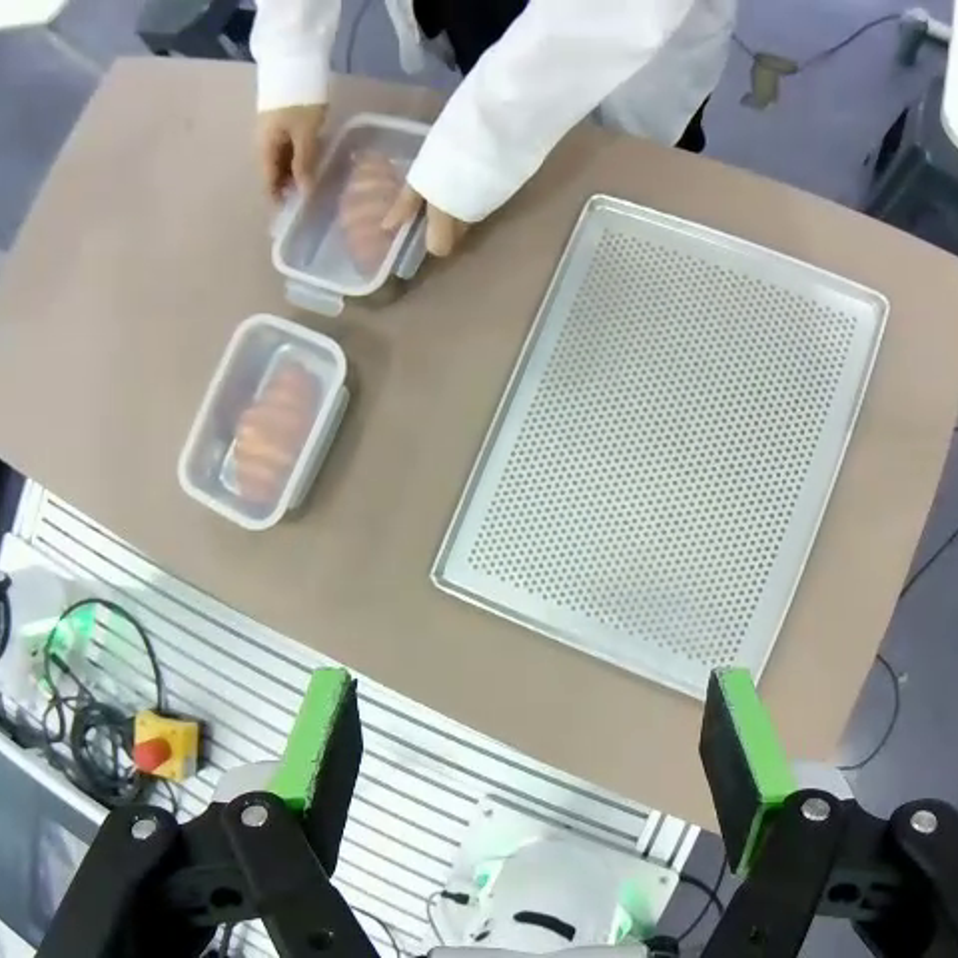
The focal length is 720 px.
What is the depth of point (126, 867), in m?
0.078
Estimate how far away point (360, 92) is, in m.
0.737
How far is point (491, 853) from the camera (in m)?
0.750
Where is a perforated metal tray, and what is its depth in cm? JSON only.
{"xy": [639, 509], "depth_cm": 63.8}
